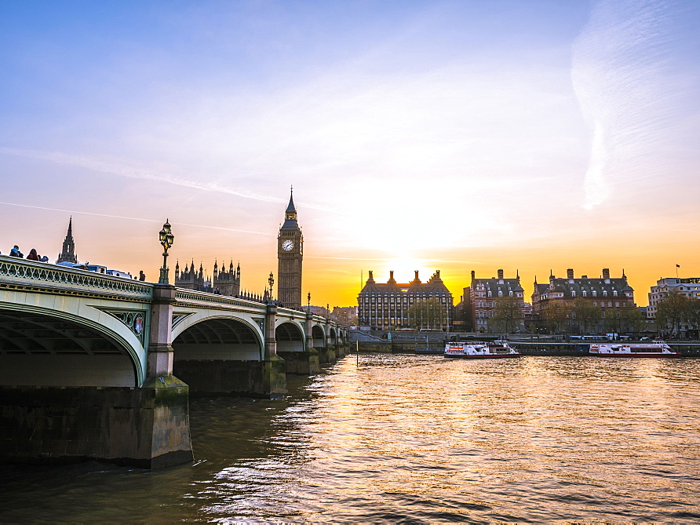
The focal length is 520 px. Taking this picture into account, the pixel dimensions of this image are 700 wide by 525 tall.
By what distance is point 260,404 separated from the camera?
35.9 meters

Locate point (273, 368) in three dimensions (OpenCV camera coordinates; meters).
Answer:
(-5.74, 7.95, 39.08)

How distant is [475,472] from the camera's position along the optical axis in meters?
20.3

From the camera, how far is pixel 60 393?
20.0 metres

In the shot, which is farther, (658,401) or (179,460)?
(658,401)

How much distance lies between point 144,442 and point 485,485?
12.5 metres

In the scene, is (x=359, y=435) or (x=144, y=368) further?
(x=359, y=435)

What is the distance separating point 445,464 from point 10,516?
15.1 metres

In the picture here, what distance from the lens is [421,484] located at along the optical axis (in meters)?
18.6

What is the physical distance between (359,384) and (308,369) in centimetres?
913

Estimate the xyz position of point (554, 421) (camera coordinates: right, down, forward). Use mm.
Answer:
(11914, 9312, 30984)

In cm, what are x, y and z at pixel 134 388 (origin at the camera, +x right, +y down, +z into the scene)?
(-843, 495, 2026)

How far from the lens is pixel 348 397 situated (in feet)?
136

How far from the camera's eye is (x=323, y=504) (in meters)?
16.7

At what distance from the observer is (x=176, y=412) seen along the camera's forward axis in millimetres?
20585

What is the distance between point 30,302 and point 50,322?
105 inches

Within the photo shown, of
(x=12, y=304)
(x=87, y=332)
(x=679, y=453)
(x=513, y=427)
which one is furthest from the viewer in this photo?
(x=513, y=427)

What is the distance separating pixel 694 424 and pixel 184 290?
28743 millimetres

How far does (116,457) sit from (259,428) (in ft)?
31.6

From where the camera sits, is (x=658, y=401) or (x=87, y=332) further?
(x=658, y=401)

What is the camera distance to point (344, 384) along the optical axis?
2022 inches

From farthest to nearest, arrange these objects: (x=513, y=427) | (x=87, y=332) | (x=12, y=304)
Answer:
(x=513, y=427)
(x=87, y=332)
(x=12, y=304)

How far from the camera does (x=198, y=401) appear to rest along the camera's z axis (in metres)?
36.2
